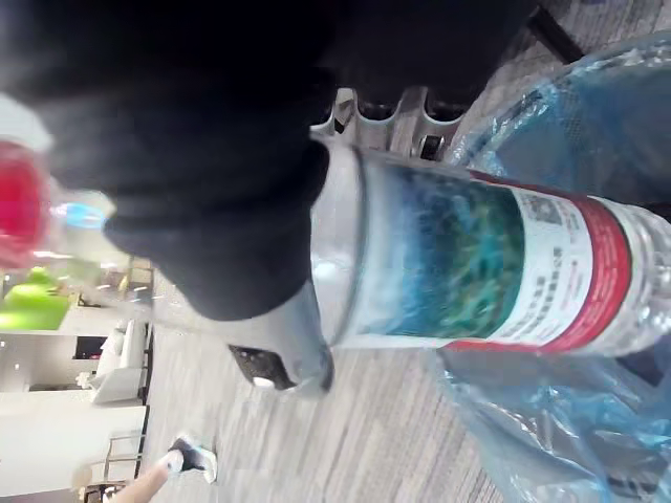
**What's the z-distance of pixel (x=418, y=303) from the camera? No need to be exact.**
about 4 inches

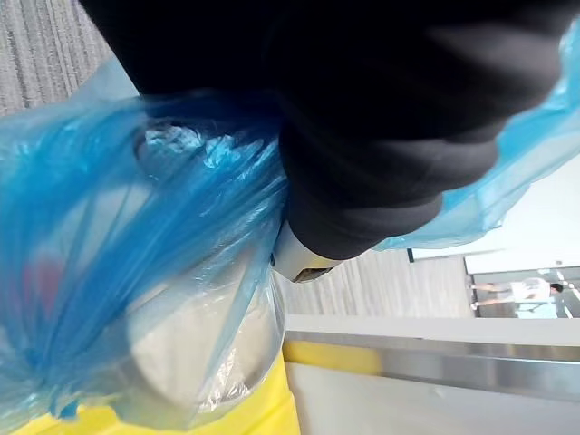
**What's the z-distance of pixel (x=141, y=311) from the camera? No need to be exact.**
about 4 inches

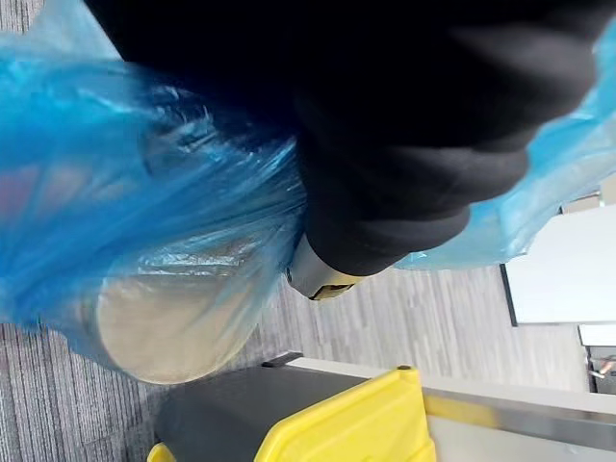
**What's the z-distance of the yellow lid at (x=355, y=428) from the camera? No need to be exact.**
about 14 inches

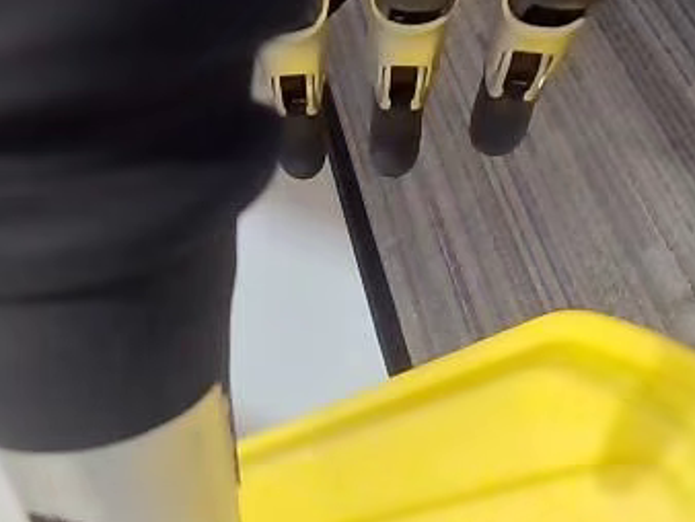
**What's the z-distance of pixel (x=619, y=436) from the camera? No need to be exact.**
about 9 inches

